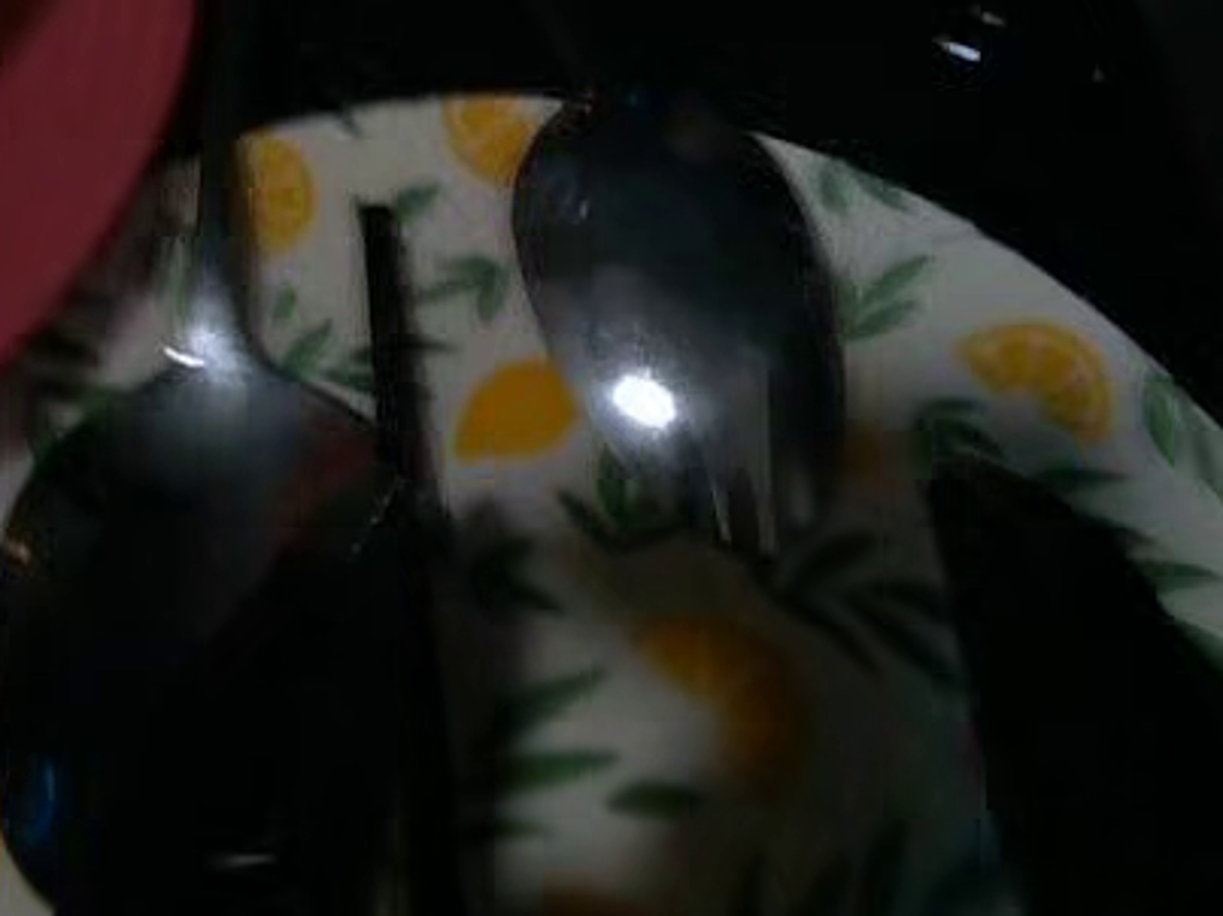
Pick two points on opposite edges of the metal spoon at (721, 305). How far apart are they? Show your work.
True size: about 3.8 cm
Endpoints: (569, 377), (819, 260)
Size in pixels = sqrt((819 - 569)^2 + (377 - 260)^2) = 276 px
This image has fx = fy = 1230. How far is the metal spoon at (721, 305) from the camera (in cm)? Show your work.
Distance from the camera = focal length * true size / size in pixels = 1230 * 3.8 / 276 = 16.9 cm
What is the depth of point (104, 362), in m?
0.150
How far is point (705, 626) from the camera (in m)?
0.143
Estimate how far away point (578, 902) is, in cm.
12.5
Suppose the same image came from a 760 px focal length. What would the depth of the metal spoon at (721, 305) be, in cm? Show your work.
Distance from the camera = focal length * true size / size in pixels = 760 * 3.8 / 276 = 10.5 cm
